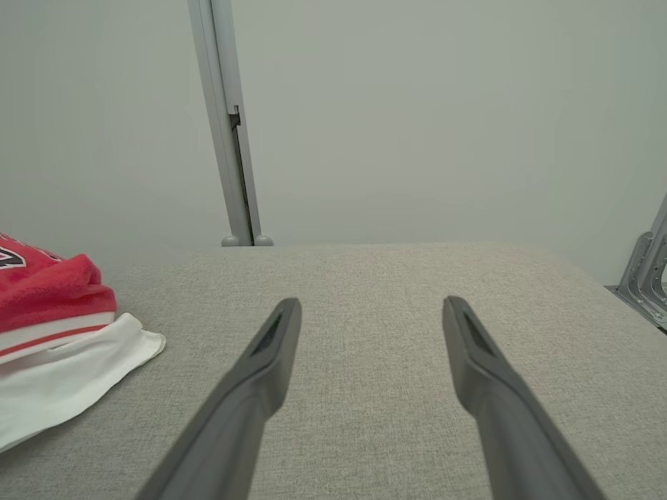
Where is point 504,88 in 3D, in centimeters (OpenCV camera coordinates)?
(34.6, -32.7, 69.8)

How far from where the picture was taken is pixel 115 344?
254mm

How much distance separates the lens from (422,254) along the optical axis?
0.44 meters

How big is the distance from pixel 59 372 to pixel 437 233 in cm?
74.1

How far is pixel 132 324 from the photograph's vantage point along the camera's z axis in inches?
10.50

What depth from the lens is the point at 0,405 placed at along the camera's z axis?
0.645 feet

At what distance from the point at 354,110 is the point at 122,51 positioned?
42.4 cm

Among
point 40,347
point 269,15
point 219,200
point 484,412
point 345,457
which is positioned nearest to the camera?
point 484,412

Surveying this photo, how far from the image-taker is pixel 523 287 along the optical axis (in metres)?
0.36

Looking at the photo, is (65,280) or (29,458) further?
(65,280)

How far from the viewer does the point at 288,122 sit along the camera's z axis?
72.1cm

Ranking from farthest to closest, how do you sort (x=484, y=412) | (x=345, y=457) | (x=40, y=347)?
(x=40, y=347), (x=345, y=457), (x=484, y=412)

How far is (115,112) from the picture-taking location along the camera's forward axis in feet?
2.34

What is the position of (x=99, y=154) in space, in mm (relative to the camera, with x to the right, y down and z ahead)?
(-461, -187, 743)

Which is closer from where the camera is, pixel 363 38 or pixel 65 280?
pixel 65 280

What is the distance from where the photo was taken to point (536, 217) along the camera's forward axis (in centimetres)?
81.4

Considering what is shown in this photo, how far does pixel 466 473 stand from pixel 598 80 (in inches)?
33.29

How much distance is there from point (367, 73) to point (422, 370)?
608mm

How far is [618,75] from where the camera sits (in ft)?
2.25

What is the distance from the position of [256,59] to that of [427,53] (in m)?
0.32

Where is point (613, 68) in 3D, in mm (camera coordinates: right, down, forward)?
(574, -377, 681)

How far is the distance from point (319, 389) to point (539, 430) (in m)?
0.19

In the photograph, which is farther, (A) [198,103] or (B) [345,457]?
(A) [198,103]
